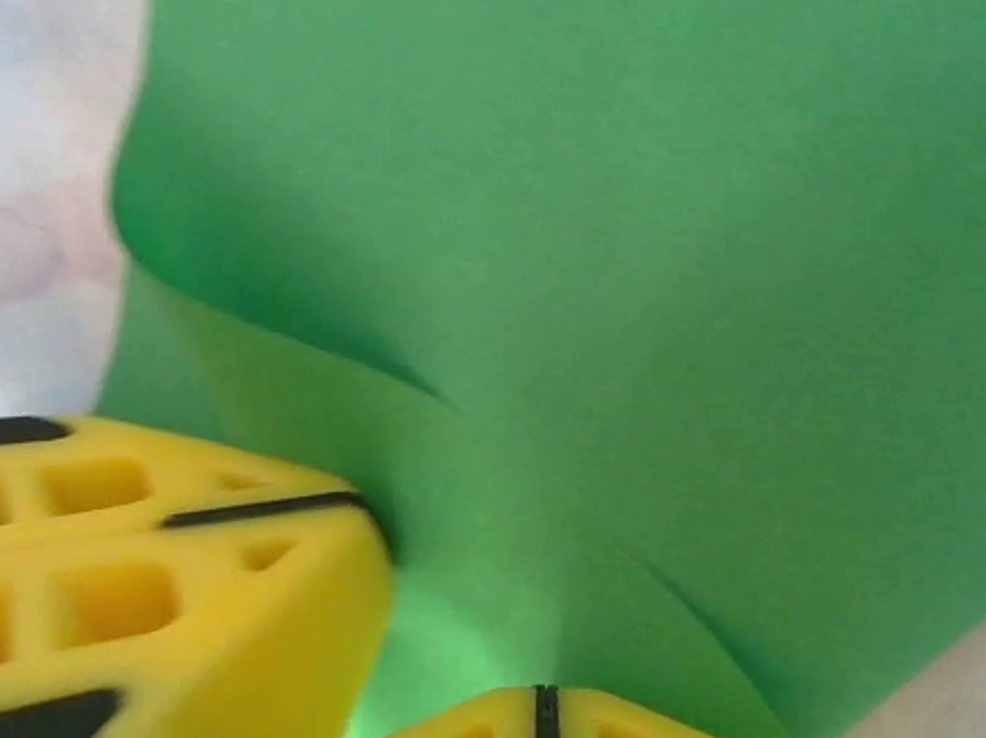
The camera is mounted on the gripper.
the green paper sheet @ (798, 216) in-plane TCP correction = right by 1.8 cm, then up by 5.7 cm
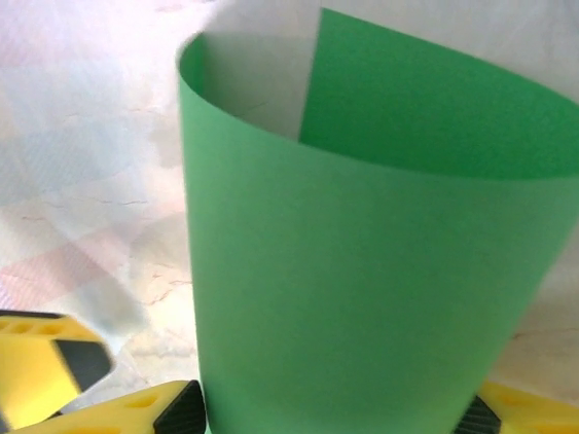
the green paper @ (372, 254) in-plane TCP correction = right by 0.6 cm, then up by 4.9 cm
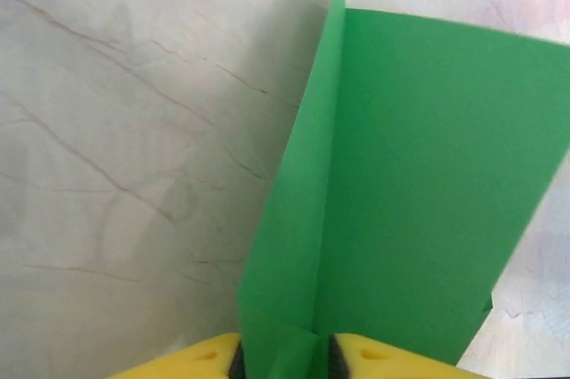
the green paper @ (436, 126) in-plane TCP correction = right by 3.9 cm, then up by 4.5 cm
